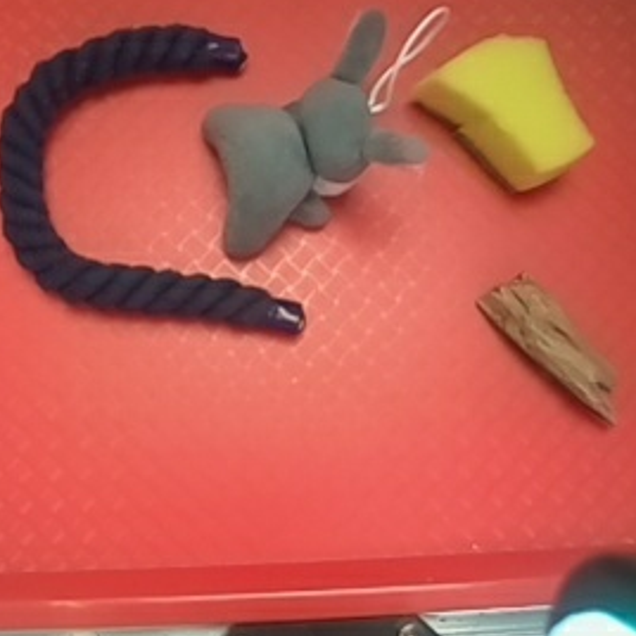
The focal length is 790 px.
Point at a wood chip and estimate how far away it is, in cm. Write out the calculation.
Location: (551, 345)
Endpoints: (499, 288), (613, 402)
Apparent size = sqrt((613 - 499)^2 + (402 - 288)^2) = 161 px
True size ≈ 5.8 cm
Depth = focal length * true size / apparent size = 790 * 5.8 / 161 = 28.5 cm
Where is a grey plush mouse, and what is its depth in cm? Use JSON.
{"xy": [290, 157], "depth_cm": 26.4}
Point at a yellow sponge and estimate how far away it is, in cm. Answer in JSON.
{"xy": [509, 110], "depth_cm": 27.1}
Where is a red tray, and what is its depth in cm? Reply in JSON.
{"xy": [17, 504], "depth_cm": 28.6}
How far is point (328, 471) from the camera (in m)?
0.29
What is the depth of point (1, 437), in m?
0.29
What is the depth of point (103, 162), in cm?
29.6
